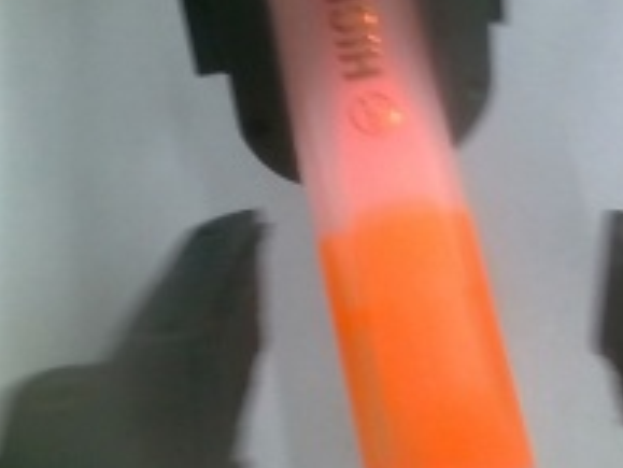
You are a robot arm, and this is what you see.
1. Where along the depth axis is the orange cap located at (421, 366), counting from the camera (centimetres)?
8.9 centimetres
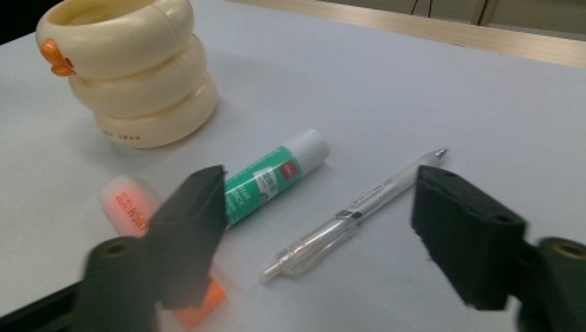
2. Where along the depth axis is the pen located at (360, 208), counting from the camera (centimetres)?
18.1 centimetres
